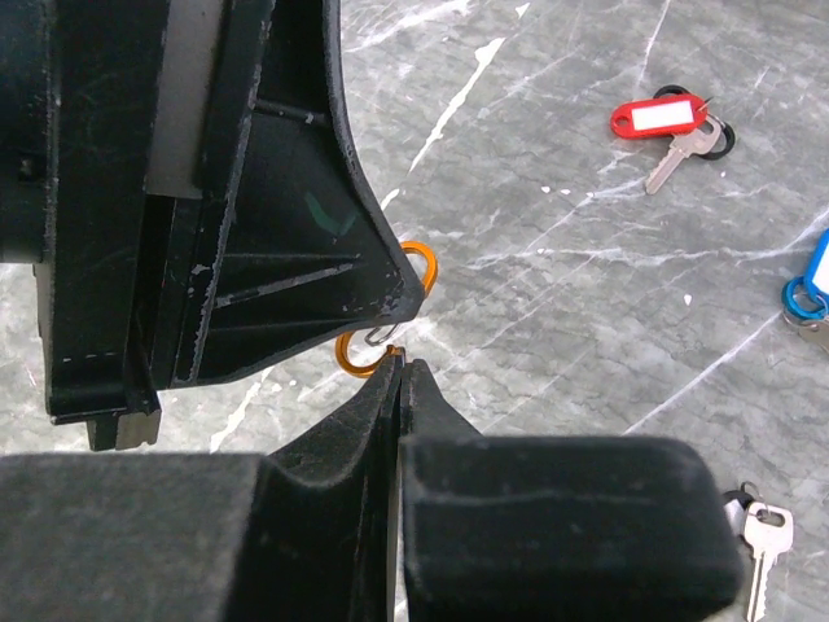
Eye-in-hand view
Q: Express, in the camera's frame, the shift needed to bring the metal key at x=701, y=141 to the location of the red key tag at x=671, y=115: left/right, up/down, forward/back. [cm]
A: 1.6 centimeters left; 1.4 centimeters up; 0.0 centimeters back
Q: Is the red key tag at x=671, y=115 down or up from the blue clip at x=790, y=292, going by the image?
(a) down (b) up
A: b
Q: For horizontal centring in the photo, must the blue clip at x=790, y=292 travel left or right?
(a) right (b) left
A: b
